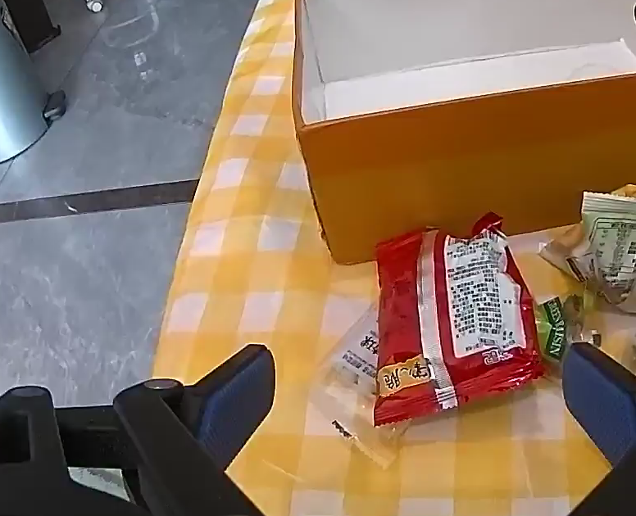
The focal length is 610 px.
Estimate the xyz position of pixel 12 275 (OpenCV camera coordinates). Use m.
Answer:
(-0.594, 0.043, 1.080)

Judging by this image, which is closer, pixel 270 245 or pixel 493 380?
pixel 493 380

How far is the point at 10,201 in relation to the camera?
123.7 centimetres

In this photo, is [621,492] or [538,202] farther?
[538,202]

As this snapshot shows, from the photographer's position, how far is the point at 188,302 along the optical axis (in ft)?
1.348

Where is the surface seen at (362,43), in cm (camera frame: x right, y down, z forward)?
(3.5, -18.3, 50.1)

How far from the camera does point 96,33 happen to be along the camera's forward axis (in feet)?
5.589

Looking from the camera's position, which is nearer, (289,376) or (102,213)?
(289,376)

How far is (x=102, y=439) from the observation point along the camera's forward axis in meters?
0.093

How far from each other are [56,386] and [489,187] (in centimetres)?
79.3

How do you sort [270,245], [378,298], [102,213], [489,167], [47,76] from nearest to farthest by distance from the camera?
[489,167]
[378,298]
[270,245]
[102,213]
[47,76]

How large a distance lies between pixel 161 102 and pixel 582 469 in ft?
4.140

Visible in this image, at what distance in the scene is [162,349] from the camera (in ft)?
1.287

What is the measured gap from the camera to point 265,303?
39.2 cm

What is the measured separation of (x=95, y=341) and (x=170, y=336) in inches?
24.01

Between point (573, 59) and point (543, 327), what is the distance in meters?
0.311

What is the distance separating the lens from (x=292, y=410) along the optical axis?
1.111ft

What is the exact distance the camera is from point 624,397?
0.322ft

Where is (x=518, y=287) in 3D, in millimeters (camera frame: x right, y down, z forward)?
(102, 16, 301)

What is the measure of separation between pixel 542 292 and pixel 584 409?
0.247 m

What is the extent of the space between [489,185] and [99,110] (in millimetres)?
1258

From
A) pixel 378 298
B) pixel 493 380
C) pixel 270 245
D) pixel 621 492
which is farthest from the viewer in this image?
pixel 270 245

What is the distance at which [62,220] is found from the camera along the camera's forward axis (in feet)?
3.772
